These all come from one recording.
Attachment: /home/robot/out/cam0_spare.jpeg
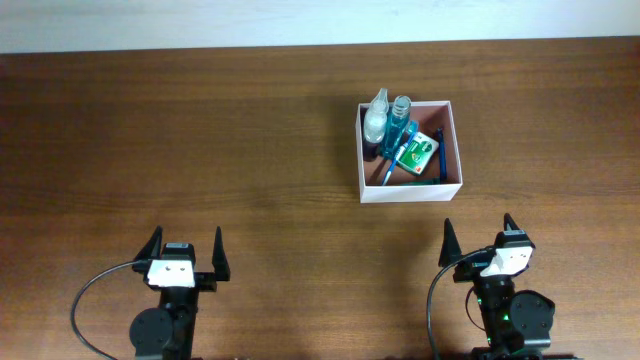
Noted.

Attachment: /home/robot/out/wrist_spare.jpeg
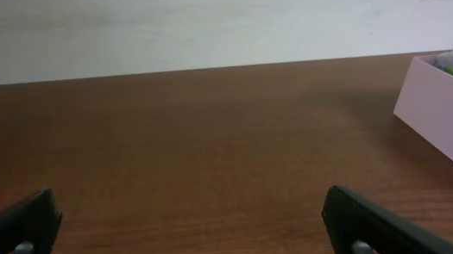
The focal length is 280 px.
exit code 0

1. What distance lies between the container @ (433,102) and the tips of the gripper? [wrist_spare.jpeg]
I'd put it at 16.0 inches.
